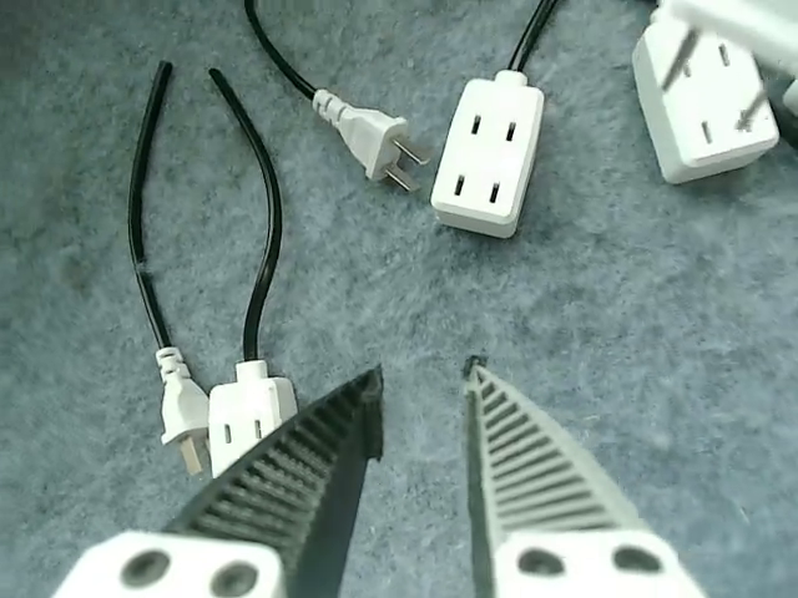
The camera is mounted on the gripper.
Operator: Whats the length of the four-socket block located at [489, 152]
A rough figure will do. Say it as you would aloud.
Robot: Two inches.
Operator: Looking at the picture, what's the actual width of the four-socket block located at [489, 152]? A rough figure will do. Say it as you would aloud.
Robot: One inch.
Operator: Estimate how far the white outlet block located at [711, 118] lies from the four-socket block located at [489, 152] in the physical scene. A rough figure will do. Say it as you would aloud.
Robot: Three inches.
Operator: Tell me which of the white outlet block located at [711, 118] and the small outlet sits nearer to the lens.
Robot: The white outlet block.
